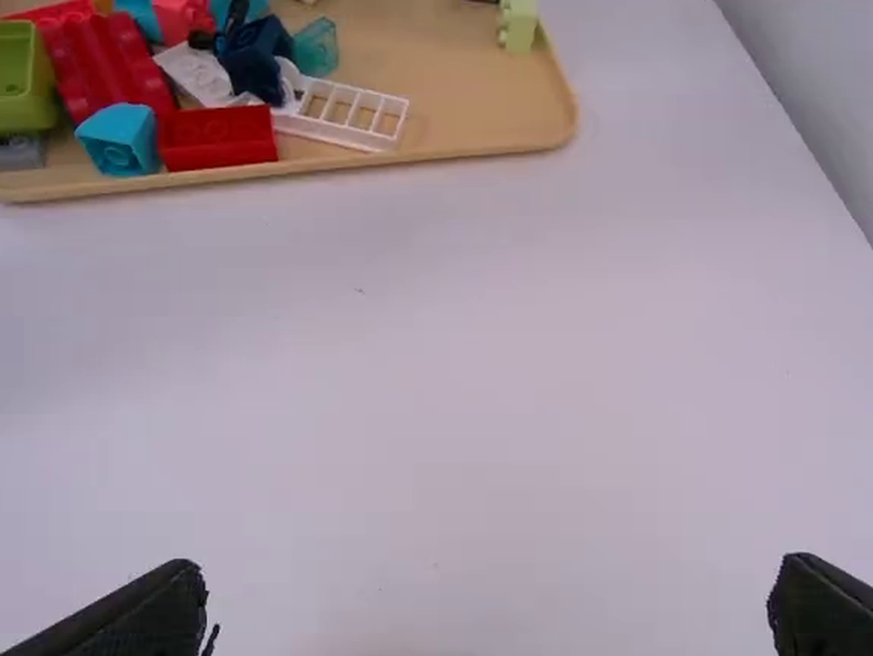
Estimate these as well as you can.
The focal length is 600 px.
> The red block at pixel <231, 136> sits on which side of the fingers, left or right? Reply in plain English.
To line up with the red block at pixel <231, 136>, the gripper must shift left.
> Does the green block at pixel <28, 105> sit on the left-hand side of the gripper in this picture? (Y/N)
Y.
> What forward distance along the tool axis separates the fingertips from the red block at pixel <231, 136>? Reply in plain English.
The approach depth from the fingertips to the red block at pixel <231, 136> is about 11.9 in.
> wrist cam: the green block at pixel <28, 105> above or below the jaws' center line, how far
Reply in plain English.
In the wrist view, the vertical jog that puts the tool tip in line with the green block at pixel <28, 105> is 2.5 in up.
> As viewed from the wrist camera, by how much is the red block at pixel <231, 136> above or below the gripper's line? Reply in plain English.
Measured in the wrist cam image, the red block at pixel <231, 136>'s vertical distance from the end effector's aim line is 1.8 in up.
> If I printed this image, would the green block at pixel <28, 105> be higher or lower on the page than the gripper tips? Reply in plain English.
In the image, the green block at pixel <28, 105> appears higher than the gripper tips.
